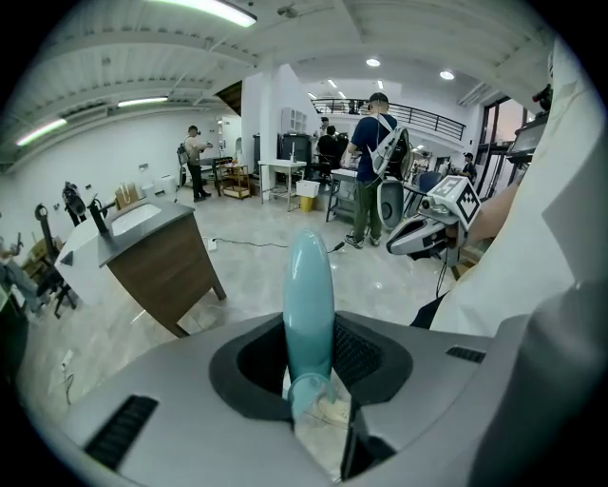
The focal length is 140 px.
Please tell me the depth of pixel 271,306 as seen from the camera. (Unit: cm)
about 100.3 cm
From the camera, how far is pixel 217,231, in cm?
about 173.2 cm
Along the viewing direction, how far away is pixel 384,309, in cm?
about 102.6 cm
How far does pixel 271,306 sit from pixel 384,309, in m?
about 0.901 m
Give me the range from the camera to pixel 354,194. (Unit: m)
about 1.436 m
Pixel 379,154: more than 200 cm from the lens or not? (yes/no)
no
